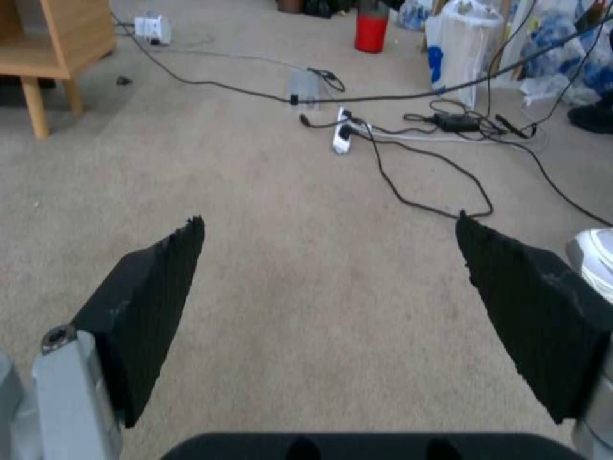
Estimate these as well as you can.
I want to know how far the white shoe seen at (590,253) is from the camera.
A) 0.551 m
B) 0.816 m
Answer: A
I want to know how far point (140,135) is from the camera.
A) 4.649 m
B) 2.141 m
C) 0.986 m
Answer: C
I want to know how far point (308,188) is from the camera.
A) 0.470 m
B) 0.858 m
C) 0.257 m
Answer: B
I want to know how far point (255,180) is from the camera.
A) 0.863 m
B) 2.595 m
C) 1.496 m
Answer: A
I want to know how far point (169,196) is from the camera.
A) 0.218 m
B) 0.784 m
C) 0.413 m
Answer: B
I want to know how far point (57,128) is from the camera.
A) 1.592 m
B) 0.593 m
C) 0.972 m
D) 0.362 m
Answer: C
